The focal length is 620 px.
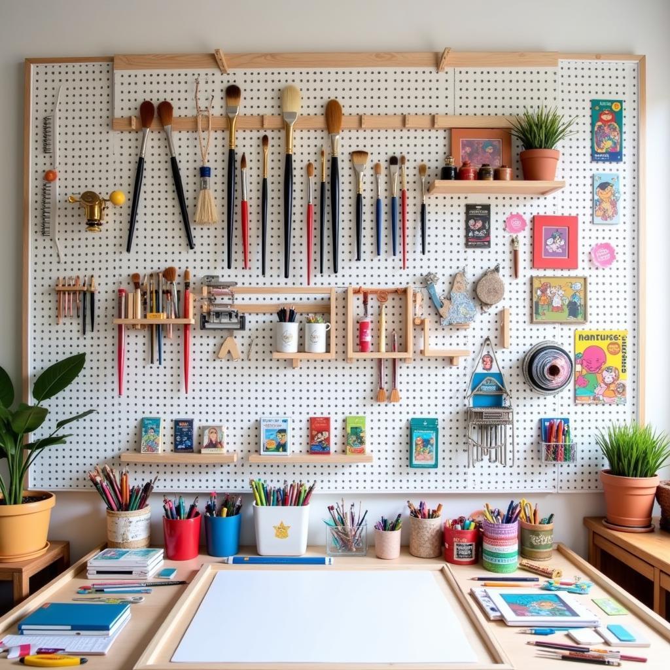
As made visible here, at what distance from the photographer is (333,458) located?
2066mm

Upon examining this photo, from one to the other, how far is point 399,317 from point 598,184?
33.1 inches

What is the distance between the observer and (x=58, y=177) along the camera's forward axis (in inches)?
85.0

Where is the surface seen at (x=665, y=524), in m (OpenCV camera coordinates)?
(1.08, 0.62, 2.02)

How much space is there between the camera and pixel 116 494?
2.03 m

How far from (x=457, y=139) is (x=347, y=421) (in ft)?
3.43

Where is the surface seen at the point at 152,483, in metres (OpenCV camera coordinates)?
(-0.62, 0.50, 2.08)

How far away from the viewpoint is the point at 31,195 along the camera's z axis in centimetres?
216

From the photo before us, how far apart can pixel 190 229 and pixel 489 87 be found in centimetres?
115

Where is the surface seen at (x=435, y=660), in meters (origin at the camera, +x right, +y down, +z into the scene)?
(0.23, 0.73, 1.38)

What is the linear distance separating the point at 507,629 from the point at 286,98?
1.75 m

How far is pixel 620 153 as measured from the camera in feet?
7.11

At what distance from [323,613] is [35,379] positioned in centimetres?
129

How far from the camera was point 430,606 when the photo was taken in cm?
164

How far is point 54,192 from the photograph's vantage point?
2.16 m

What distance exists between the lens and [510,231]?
2.16 m

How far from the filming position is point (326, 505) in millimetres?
2166

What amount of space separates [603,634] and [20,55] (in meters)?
2.56
